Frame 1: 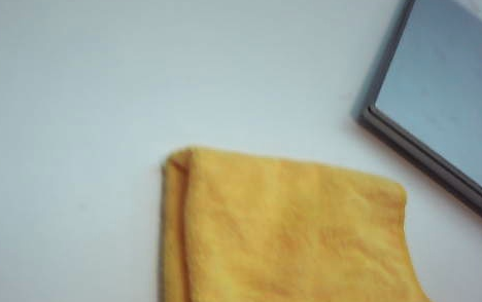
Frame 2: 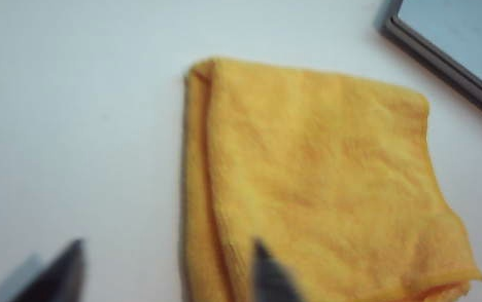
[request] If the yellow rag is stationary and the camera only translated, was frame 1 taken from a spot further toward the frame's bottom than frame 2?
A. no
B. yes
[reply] A.
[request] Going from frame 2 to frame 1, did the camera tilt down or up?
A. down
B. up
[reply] B.
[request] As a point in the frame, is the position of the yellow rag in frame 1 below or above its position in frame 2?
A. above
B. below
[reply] B.
